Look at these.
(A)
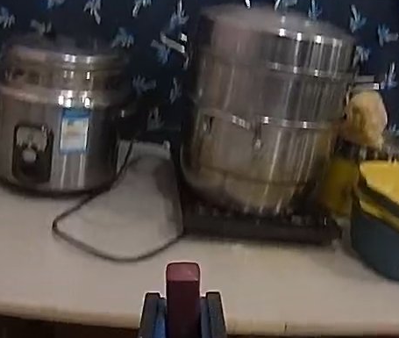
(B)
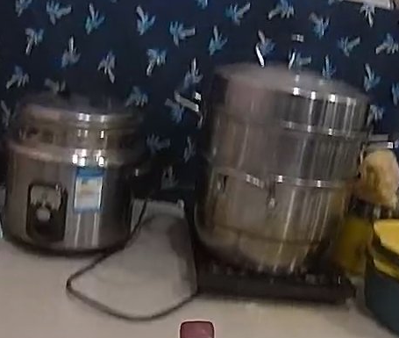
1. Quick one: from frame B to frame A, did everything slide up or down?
up
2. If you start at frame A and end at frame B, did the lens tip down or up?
up
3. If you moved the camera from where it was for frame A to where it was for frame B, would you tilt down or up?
up
